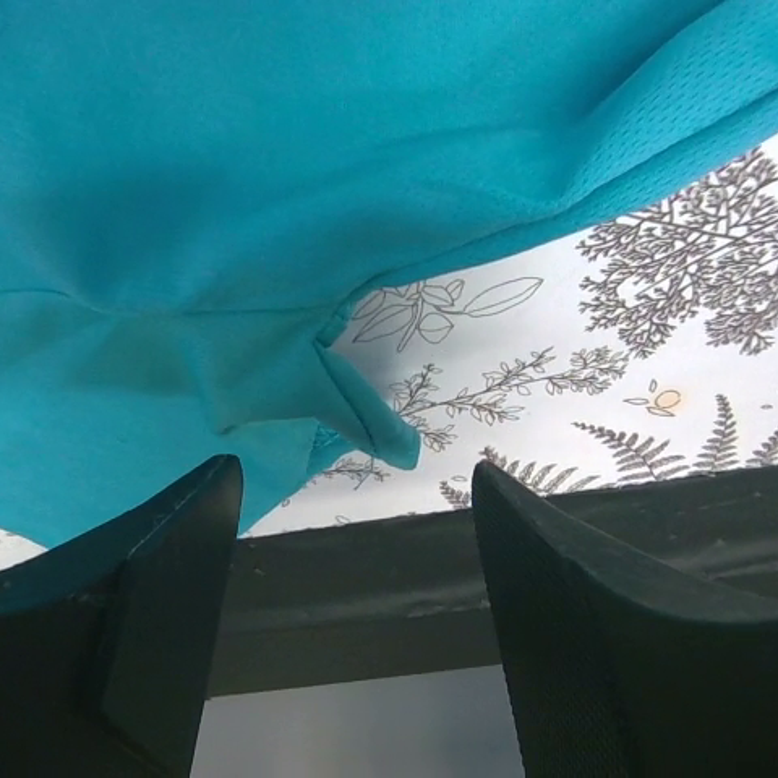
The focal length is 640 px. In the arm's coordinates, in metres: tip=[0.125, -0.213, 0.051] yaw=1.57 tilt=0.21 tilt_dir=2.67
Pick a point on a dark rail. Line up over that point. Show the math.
Dark rail: at (370, 624)
Where the gripper would land: (342, 400)
Error right in the picture ~ 0.011 m
Error up in the picture ~ -0.137 m
Picture right, in the arm's axes = (cos(yaw), sin(yaw)) = (cos(1.57), sin(1.57)) = (0.001, 1.000)
Picture up, in the arm's axes = (-sin(yaw), cos(yaw)) = (-1.000, 0.001)
Move = error right * picture right + error up * picture up = 0.011 * (0.001, 1.000) + (-0.137) * (-1.000, 0.001) = (0.137, 0.011) m
Target = tip + move = (0.125, -0.213) + (0.137, 0.011) = (0.262, -0.202) m
Length of the move = sqrt(0.137**2 + 0.011**2) = 0.137 m
Lined up before the move (within 0.02 m)? 0.137 >= 0.02, so no
